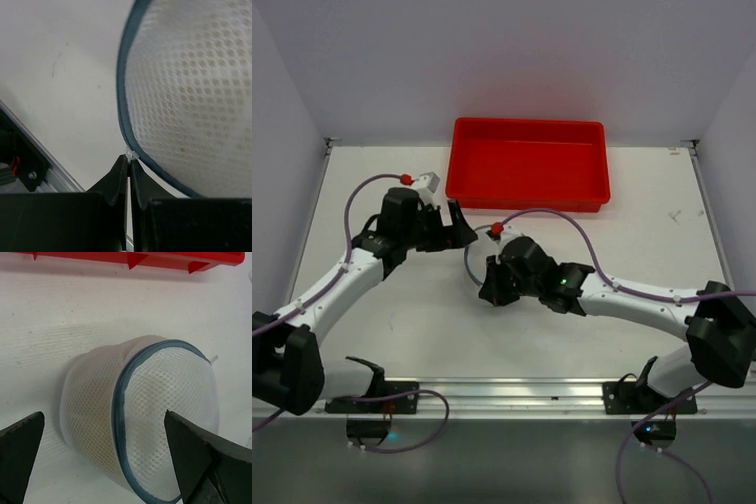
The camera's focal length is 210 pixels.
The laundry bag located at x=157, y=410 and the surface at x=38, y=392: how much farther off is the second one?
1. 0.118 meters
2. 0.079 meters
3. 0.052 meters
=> 2
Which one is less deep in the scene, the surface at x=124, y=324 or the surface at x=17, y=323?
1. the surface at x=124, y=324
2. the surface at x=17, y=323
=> 2
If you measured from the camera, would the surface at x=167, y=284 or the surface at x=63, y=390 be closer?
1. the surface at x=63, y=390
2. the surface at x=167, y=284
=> 1
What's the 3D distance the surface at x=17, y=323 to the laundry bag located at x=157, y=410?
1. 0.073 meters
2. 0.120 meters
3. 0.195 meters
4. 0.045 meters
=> 3
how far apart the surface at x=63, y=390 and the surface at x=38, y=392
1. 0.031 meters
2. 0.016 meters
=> 1
